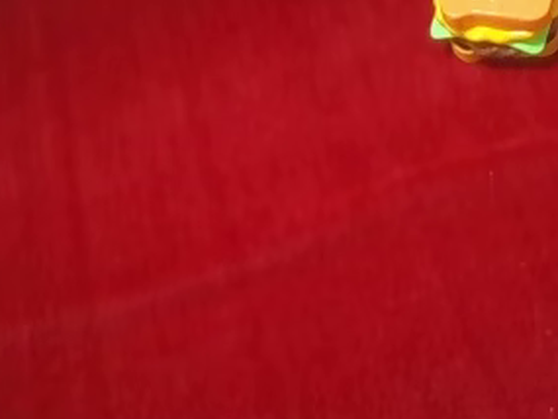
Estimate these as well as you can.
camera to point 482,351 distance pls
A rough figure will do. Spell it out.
four hundred thirty-six millimetres
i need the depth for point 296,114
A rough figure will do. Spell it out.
five hundred nineteen millimetres
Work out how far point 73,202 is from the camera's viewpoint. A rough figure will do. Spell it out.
five hundred seventeen millimetres
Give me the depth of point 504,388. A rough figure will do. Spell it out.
four hundred twenty-six millimetres
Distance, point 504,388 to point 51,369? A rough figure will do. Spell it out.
one hundred seventy-two millimetres
